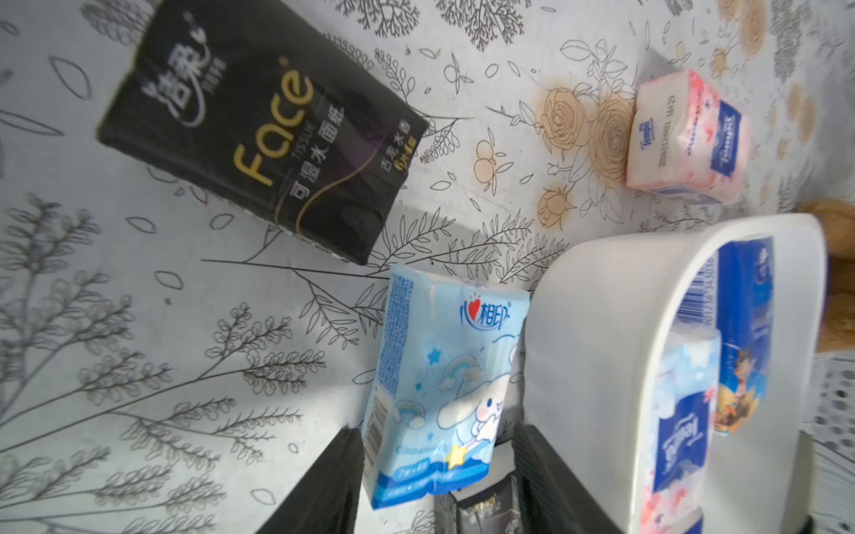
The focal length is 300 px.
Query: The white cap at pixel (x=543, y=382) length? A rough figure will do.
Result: No white cap in view, so I can't say.
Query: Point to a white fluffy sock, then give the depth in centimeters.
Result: The camera can't see the white fluffy sock from here.
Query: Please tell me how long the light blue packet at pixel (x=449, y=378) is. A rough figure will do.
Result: I'd put the light blue packet at pixel (x=449, y=378) at 7 cm.
